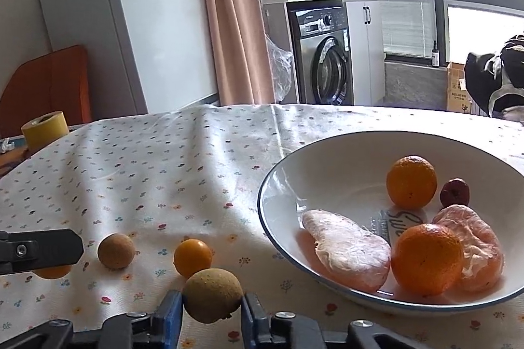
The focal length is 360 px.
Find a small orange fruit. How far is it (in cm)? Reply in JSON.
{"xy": [192, 256], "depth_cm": 22.9}
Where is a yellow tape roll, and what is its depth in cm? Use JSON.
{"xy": [44, 129], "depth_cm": 54.2}
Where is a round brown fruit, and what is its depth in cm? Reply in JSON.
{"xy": [213, 296], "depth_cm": 12.2}
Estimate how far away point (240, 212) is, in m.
0.276
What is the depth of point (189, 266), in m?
0.229
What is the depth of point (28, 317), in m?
0.223
